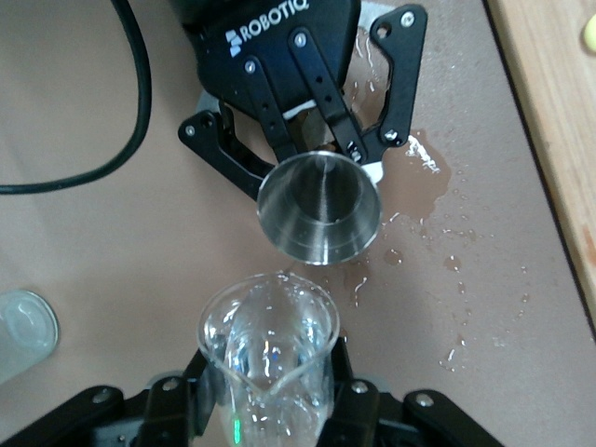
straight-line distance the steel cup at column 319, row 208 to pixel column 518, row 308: 7.0 inches
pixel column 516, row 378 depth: 9.9 inches
